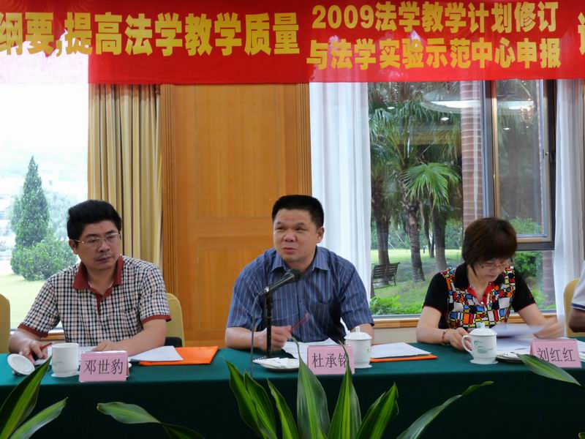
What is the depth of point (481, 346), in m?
2.22
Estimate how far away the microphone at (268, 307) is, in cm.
246.0
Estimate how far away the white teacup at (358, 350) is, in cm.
228.5
